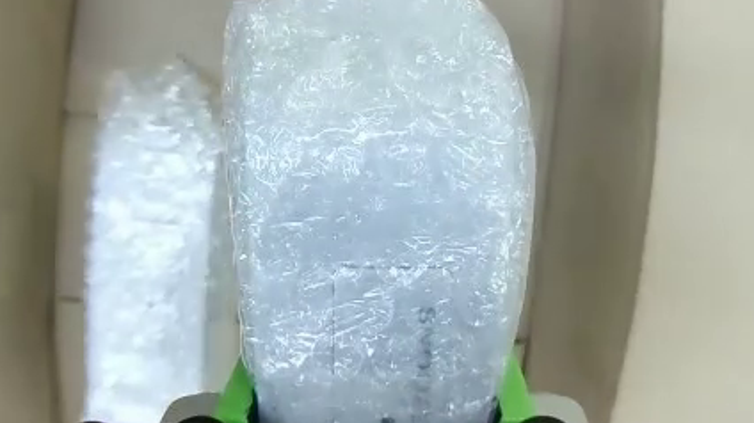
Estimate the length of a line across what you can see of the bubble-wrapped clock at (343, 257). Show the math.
Physical span ≈ 5.1 cm
Edge pixels: (235, 266), (529, 243)
Apparent span = √((529 − 235)² + (266 − 243)²) = 295 px
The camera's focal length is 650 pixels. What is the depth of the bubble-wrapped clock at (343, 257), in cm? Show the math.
Distance = focal length × physical span ÷ apparent span = 650 × 5.1 ÷ 295 = 11.2 cm
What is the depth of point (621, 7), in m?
0.234
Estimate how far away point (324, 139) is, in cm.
10.2
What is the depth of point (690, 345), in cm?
20.5
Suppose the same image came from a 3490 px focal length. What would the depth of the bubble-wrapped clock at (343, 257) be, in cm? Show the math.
Distance = focal length × physical span ÷ apparent span = 3490 × 5.1 ÷ 295 = 60.3 cm
